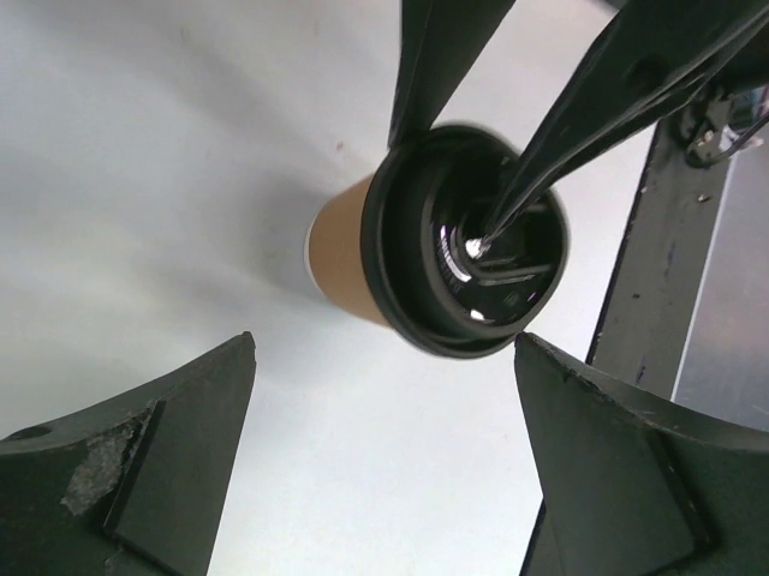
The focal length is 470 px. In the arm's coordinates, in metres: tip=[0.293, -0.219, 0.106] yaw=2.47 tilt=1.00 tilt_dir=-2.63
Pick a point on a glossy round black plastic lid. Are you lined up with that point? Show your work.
Glossy round black plastic lid: pixel (460, 299)
Spot straight below the gripper: (286, 330)
Error right in the image: about 0.028 m
Error up in the image: about 0.015 m
Image right, in the arm's axes = (cos(yaw), sin(yaw)) = (cos(2.47), sin(2.47)) = (-0.783, 0.622)
Image up, in the arm's axes = (-sin(yaw), cos(yaw)) = (-0.622, -0.783)
Move = error right * image right + error up * image up = 0.028 * (-0.783, 0.622) + 0.015 * (-0.622, -0.783) = (-0.031, 0.006) m
Goal = tip + move = (0.293, -0.219) + (-0.031, 0.006) = (0.262, -0.213) m
Distance to move = sqrt((-0.031)^2 + 0.006^2) = 0.032 m
Lined up (within 0.02 m)? 0.032 >= 0.02, so no
